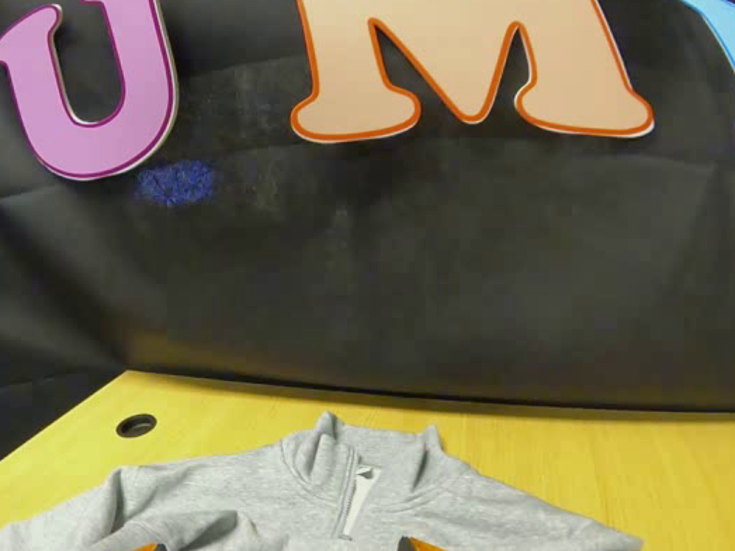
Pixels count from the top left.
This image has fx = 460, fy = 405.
Q1. What is the depth value of the surface at (298, 45), in mm?
A1. Approximately 404 mm.

Q2. What is the depth value of the surface at (540, 179), in mm?
A2. Approximately 416 mm.

Q3. What is the depth value of the surface at (569, 92), in mm?
A3. Approximately 384 mm.

Q4. What is the depth value of the surface at (460, 301), in mm?
A4. Approximately 467 mm.

